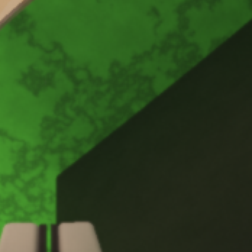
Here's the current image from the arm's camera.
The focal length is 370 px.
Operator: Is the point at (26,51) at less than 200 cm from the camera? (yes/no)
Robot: yes
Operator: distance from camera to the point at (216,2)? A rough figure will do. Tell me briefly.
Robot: 95 cm or so.
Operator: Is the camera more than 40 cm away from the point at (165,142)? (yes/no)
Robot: yes
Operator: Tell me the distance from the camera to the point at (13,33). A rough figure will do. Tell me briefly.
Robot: Maybe 89 cm.
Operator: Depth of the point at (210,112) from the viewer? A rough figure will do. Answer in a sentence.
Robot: Its depth is about 73 cm.
